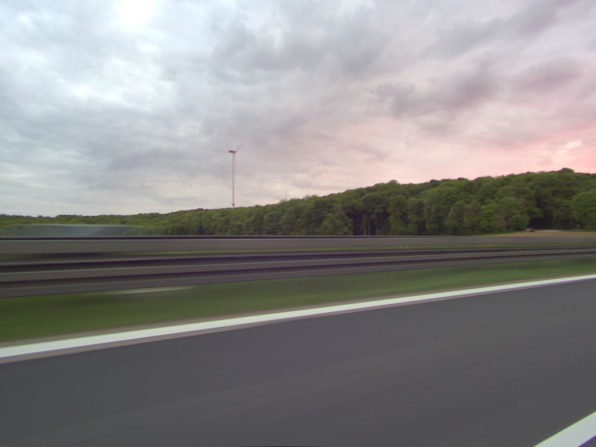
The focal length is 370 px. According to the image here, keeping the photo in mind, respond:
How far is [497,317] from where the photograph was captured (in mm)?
6254

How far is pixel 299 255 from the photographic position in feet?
31.8

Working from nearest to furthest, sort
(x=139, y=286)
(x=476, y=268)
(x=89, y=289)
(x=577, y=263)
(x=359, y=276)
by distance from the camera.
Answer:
(x=89, y=289), (x=139, y=286), (x=359, y=276), (x=476, y=268), (x=577, y=263)

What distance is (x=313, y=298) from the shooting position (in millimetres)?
6957

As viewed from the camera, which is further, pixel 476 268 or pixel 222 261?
pixel 476 268

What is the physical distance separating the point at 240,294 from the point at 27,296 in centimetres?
331

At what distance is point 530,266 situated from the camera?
12612 mm

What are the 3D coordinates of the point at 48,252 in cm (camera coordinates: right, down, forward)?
(-351, 39, 502)

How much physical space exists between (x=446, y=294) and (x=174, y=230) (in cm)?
958

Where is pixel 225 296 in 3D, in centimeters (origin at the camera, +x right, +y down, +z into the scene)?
(-133, 128, 662)

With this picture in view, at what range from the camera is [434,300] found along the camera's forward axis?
7439 mm

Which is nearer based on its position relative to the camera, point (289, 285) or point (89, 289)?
point (89, 289)

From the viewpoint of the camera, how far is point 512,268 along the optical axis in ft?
40.3

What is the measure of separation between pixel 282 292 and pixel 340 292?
1295mm

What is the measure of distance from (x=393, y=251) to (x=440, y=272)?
1.59 meters

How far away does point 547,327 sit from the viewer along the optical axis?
5.74 meters

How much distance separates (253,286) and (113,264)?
2877mm

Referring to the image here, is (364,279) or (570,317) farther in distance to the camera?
(364,279)

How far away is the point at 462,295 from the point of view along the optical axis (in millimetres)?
8052

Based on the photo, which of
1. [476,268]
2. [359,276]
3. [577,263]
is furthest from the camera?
[577,263]

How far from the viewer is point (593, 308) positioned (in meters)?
7.20

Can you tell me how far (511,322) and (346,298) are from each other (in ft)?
9.05

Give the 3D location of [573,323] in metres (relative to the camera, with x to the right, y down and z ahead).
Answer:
(4.41, 1.53, 6.04)
